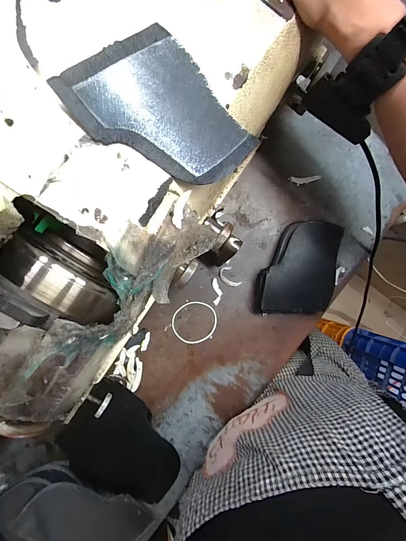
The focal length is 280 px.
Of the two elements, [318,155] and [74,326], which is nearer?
[74,326]

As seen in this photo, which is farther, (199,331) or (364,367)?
(364,367)

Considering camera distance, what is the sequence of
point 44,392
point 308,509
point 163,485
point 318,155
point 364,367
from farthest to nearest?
point 364,367 → point 318,155 → point 163,485 → point 44,392 → point 308,509

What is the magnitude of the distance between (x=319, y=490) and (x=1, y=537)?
329 millimetres

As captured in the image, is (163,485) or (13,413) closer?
(13,413)

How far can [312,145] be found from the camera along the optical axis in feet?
1.188

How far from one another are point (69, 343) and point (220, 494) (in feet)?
0.525

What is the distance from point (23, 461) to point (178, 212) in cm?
33.4

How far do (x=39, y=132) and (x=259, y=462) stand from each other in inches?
11.31

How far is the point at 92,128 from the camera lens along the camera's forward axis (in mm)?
185

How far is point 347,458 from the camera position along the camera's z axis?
7.22 inches

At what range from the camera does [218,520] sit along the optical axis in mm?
189

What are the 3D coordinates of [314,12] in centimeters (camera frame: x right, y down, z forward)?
(8.5, -19.7, 21.0)

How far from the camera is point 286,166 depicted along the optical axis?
14.17 inches

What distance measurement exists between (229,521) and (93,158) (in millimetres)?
263

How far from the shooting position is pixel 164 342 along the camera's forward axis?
0.336 metres

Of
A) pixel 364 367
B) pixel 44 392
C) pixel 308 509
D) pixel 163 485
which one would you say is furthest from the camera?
pixel 364 367

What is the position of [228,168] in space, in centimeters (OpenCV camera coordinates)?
(1.9, -7.4, 19.8)

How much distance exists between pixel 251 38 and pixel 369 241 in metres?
0.285

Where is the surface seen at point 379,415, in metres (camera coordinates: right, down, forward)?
(0.134, 0.110, 0.209)

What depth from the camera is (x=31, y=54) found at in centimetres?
18.3

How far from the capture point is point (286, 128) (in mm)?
353

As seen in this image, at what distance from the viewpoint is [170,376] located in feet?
1.104
